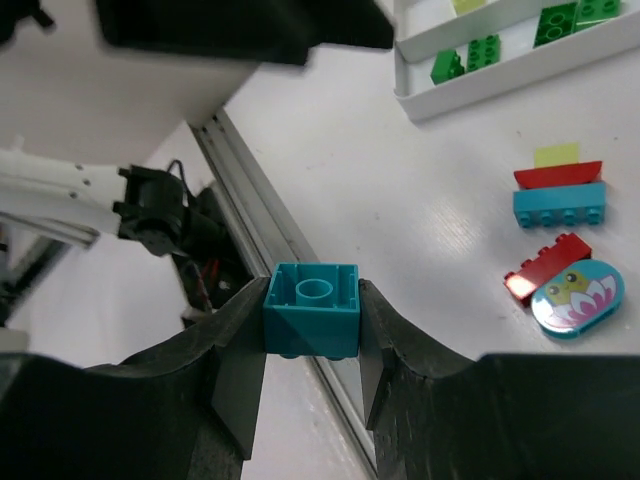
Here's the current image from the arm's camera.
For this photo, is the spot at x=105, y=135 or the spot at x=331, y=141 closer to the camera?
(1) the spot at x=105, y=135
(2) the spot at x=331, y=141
(2) the spot at x=331, y=141
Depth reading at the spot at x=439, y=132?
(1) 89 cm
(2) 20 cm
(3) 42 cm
(3) 42 cm
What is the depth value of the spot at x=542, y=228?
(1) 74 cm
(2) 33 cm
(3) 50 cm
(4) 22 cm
(2) 33 cm
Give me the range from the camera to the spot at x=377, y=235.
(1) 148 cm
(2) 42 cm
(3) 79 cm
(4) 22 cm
(2) 42 cm
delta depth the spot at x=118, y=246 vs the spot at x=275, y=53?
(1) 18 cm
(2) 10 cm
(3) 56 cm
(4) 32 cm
(3) 56 cm
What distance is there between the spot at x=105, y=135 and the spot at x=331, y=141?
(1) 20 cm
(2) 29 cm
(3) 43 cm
(3) 43 cm
